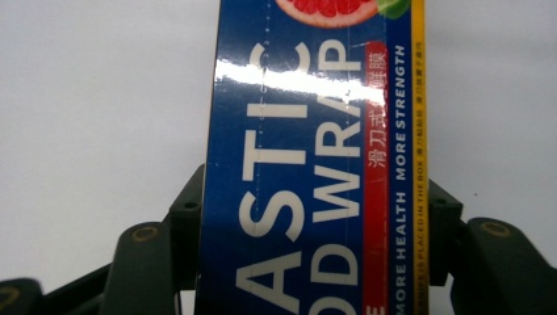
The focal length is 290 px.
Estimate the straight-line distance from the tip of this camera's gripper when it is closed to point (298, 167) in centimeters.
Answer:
5.7

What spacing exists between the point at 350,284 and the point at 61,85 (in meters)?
0.17

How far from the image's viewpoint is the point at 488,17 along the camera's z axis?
0.13 metres

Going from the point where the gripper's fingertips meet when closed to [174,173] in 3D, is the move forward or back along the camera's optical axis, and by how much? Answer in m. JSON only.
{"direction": "forward", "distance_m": 0.022}

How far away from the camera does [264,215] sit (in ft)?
0.18

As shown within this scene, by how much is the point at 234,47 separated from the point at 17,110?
0.15 m

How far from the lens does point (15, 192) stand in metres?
0.14

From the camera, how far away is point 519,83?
126mm

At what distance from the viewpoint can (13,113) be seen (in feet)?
0.48

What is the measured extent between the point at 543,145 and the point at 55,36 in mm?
241

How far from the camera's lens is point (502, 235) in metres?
0.06

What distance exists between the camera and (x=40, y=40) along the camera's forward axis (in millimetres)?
149

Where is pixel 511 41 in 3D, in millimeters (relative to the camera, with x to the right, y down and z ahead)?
(104, -52, 126)

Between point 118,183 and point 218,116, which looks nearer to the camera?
point 218,116

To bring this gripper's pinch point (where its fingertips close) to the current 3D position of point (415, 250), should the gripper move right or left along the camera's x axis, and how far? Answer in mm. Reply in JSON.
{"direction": "right", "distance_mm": 18}

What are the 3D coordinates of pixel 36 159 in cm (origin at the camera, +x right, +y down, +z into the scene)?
(-12.1, 0.1, 14.1)

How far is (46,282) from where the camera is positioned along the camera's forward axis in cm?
13.4

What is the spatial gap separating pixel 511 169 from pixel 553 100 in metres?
0.04

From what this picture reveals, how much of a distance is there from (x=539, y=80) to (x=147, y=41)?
184 mm

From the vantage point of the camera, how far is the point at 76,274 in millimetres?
133

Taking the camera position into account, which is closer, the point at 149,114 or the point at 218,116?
the point at 218,116

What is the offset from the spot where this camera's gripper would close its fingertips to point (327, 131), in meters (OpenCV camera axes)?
(0.001, -0.012, -0.056)

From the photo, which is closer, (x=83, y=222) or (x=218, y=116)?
(x=218, y=116)

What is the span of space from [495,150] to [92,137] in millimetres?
189

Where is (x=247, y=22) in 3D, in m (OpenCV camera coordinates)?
(-0.007, -0.029, 0.061)
